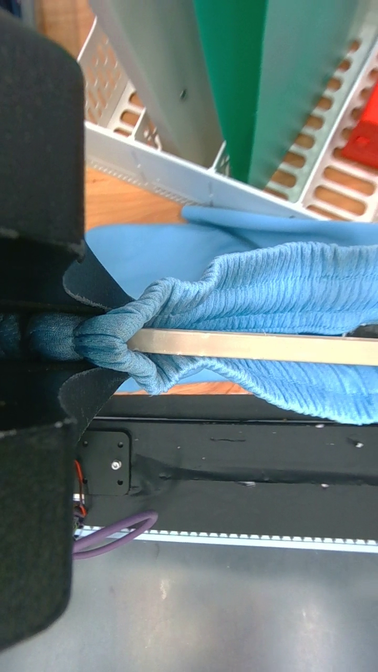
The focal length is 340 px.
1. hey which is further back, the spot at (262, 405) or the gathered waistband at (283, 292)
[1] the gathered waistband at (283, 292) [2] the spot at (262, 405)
[2]
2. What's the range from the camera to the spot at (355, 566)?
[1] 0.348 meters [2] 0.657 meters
[1]
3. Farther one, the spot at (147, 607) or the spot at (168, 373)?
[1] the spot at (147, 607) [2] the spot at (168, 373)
[1]
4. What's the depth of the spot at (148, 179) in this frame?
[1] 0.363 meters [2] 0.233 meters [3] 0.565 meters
[1]
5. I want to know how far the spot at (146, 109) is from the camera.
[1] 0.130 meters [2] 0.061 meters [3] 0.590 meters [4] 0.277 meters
[4]
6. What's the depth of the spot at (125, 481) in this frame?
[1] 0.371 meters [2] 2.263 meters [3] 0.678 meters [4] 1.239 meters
[1]
